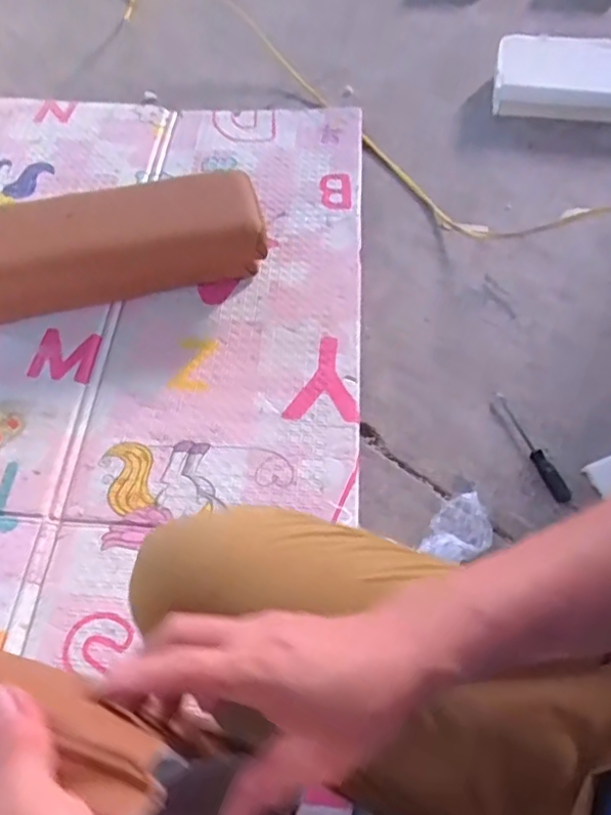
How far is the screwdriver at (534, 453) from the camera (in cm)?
80.7
